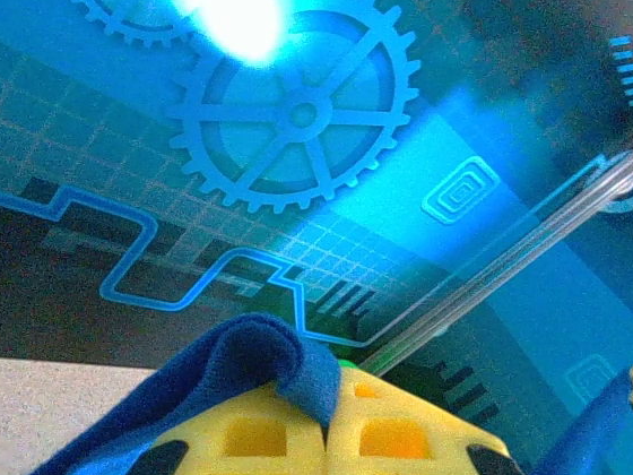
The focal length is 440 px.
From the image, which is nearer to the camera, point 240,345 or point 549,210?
point 240,345

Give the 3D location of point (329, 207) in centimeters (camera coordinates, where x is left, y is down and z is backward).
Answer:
(-1.8, -4.2, -61.3)

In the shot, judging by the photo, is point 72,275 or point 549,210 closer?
point 72,275

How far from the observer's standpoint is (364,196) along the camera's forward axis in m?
0.62

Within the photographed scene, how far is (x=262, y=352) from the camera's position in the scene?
0.285ft

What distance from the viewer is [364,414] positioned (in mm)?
71

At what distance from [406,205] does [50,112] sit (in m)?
0.47

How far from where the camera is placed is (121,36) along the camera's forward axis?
363mm

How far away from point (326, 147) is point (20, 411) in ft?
1.64

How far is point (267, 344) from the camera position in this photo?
85 millimetres

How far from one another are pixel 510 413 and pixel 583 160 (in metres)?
0.48

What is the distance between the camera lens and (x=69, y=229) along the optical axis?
0.48m

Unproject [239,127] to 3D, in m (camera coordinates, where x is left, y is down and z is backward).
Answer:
(0.082, -0.117, -0.468)

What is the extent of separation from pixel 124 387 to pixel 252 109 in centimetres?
47.6

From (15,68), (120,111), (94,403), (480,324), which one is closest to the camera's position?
(15,68)

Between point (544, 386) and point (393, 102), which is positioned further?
point (544, 386)

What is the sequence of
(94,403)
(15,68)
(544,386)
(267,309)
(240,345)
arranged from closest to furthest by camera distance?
(240,345), (15,68), (94,403), (267,309), (544,386)

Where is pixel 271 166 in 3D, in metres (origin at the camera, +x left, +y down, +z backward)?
(0.053, -0.084, -0.523)

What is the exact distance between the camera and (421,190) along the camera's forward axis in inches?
25.88

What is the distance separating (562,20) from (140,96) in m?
0.49

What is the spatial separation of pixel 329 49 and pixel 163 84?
0.17 meters

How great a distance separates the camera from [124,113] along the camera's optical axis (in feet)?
1.35

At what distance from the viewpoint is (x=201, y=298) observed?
2.128ft
